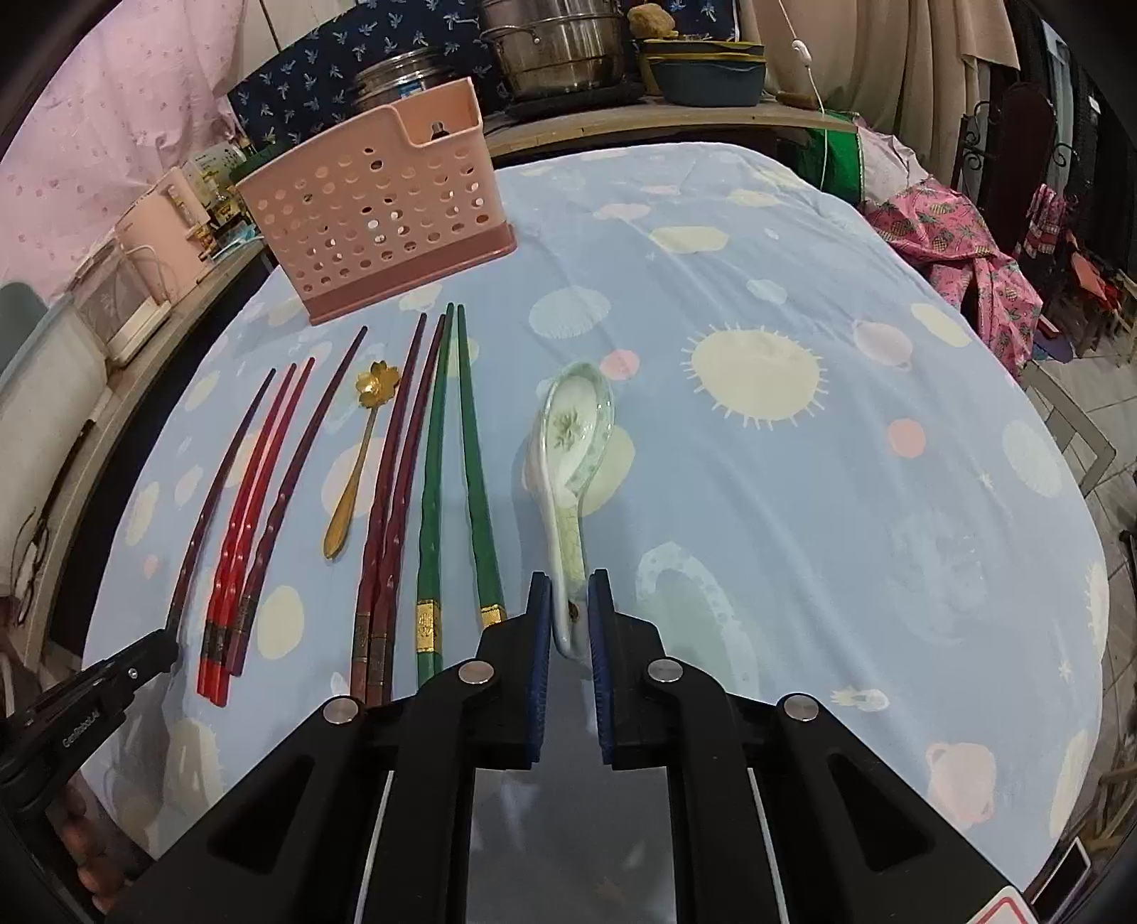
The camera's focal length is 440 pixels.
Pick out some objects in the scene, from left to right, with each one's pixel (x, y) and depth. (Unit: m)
- bright red chopstick: [217, 679]; 0.139 m
- dark red chopstick: [254, 585]; 0.167 m
- dark red chopstick: [374, 550]; 0.164 m
- gold flower spoon: [375, 387]; 0.222 m
- dark red chopstick: [378, 689]; 0.130 m
- pink plastic basket: [400, 196]; 0.243 m
- green chopstick: [428, 657]; 0.135 m
- green chopstick: [489, 593]; 0.147 m

